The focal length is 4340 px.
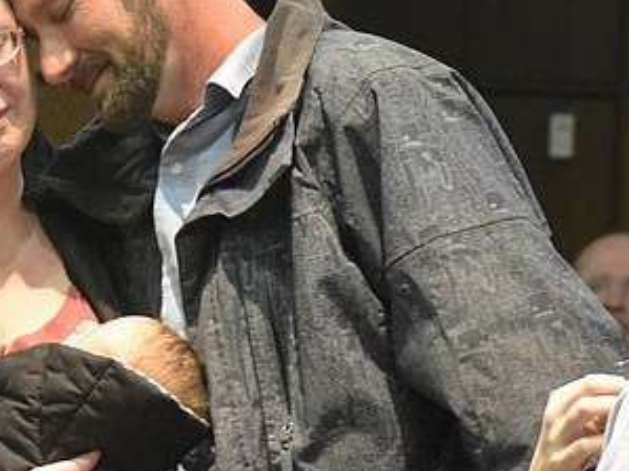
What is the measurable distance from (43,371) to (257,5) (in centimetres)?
85

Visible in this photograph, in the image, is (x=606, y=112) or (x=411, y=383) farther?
(x=606, y=112)

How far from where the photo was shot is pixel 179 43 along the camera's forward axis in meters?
4.73

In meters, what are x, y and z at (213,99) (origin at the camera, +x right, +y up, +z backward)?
(-0.11, 0.15, -4.65)

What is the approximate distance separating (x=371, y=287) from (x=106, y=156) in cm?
67

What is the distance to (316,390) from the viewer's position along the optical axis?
4316 mm

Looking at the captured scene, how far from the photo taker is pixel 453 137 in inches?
170

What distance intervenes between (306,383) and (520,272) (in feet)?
0.89

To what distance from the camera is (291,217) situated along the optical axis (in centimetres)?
438

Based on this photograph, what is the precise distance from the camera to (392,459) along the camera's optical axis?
14.1 ft

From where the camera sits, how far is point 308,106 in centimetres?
445

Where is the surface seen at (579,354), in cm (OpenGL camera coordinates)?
(26, -12, -421)

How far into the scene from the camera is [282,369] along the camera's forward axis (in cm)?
440

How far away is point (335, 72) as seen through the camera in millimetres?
4455

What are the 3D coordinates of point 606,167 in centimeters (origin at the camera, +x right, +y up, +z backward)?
(79, 18, -1175)

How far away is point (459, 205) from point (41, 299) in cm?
65

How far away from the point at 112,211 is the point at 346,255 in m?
0.53

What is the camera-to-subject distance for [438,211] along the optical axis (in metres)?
4.23

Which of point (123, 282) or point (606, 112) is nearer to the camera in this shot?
point (123, 282)

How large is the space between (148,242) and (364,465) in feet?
1.91
